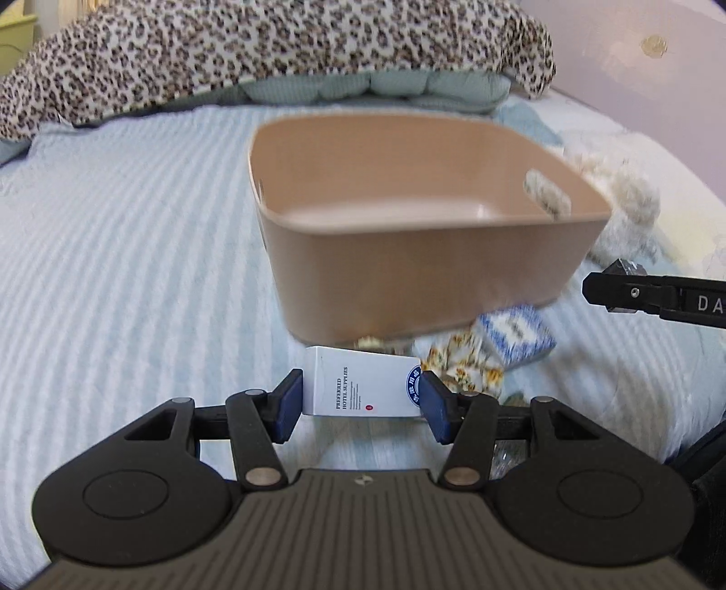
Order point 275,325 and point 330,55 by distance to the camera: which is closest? Point 275,325.
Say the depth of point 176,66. 50.8 cm.
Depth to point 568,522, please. 4.1 cm.
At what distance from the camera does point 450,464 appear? 6.4 cm.
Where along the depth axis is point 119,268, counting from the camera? 27.0 cm.
